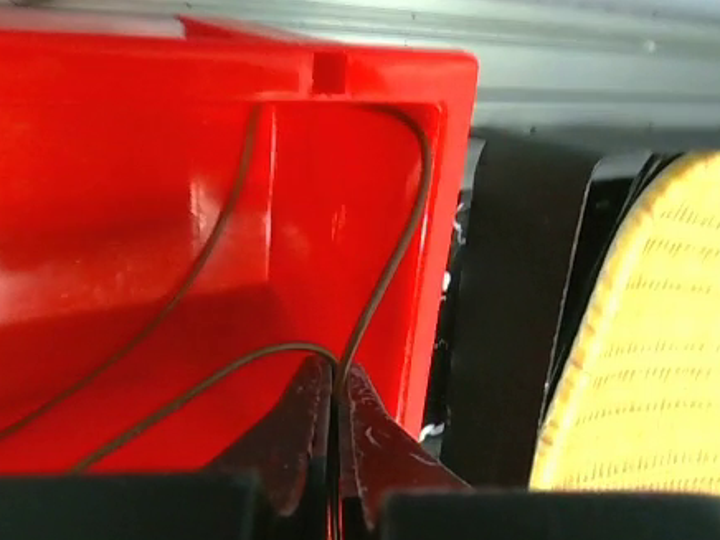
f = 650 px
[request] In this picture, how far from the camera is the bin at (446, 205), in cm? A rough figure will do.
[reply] 15 cm
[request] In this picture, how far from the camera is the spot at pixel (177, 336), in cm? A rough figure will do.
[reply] 20 cm
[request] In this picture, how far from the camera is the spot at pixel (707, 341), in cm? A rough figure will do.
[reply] 33 cm
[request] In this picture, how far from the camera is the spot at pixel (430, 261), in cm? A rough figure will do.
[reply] 15 cm
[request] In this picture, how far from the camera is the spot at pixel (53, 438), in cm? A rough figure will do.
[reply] 18 cm
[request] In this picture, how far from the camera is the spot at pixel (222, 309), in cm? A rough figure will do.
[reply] 21 cm
